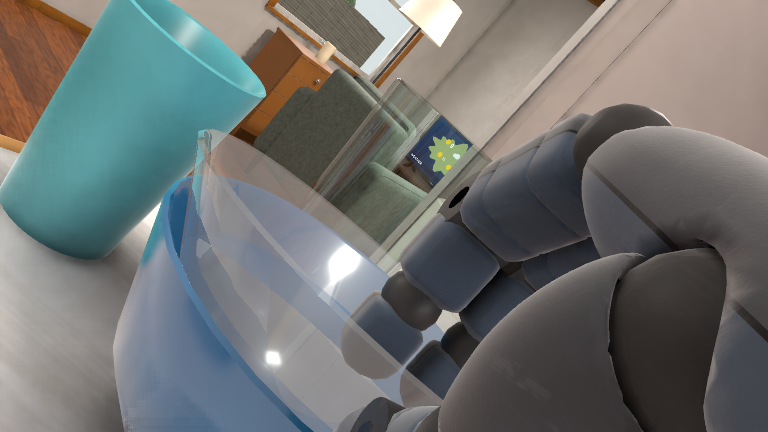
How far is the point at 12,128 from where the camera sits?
7.484 ft

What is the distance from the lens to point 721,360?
61 mm

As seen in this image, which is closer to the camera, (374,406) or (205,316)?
(374,406)

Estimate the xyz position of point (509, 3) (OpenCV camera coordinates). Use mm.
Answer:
(1017, -1722, 5396)

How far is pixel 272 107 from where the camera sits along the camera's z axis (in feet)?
13.722

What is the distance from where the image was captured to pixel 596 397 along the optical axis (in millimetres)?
70

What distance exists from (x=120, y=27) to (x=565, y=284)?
21.5cm

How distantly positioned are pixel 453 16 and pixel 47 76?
2.607m

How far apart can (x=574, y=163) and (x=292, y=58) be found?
4120 mm

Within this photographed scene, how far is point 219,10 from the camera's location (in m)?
3.989

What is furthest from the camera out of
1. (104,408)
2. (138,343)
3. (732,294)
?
(104,408)

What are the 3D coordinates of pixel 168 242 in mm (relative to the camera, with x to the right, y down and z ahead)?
(-56, 7, 172)

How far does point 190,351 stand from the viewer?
6.27 inches

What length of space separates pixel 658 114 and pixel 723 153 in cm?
2.9

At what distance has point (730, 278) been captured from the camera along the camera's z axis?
65 mm

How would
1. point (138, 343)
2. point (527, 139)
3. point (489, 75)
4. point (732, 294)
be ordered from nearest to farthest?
point (732, 294), point (138, 343), point (527, 139), point (489, 75)

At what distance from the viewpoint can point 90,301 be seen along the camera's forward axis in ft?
0.855

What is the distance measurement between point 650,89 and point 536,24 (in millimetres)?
4862

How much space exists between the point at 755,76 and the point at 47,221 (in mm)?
588

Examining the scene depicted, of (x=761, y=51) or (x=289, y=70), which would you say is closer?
(x=761, y=51)

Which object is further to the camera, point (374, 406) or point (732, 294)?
point (374, 406)

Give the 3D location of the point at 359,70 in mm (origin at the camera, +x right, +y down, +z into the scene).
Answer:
(-185, -1097, 5019)

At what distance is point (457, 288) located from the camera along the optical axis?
0.146 metres
